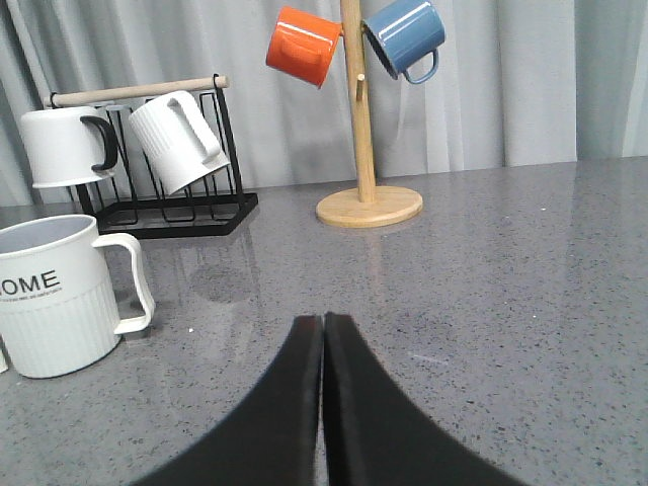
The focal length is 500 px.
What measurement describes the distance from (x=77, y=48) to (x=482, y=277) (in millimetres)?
725

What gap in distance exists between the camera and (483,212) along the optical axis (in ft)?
1.85

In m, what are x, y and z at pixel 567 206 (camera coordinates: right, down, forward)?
(0.271, -0.028, 0.552)

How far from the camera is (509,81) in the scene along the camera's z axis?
68.3cm

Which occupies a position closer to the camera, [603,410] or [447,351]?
[603,410]

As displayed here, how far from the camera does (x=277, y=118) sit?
2.521 ft

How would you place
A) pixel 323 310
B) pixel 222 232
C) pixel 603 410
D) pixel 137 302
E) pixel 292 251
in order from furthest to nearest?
pixel 222 232, pixel 292 251, pixel 137 302, pixel 323 310, pixel 603 410

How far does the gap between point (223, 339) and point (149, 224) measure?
0.33 metres

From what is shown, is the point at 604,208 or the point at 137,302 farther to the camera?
the point at 604,208

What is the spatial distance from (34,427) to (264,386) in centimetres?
28.7

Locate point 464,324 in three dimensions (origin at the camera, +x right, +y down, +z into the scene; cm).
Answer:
(10.2, 6.6, 35.7)

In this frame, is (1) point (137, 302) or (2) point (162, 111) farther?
(2) point (162, 111)

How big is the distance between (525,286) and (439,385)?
0.480 ft

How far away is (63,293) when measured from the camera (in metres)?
0.34

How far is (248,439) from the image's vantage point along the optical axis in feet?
0.22

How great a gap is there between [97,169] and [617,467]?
57.5 cm

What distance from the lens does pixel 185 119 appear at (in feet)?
1.79

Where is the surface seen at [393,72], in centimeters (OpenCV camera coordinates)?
(8.2, -18.0, 56.7)

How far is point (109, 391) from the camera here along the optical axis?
327 mm

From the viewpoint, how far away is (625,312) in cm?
35.0

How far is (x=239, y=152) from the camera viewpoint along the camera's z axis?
2.621 ft

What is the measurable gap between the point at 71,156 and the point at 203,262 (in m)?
0.22

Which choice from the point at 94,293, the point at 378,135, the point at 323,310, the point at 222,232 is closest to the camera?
the point at 94,293
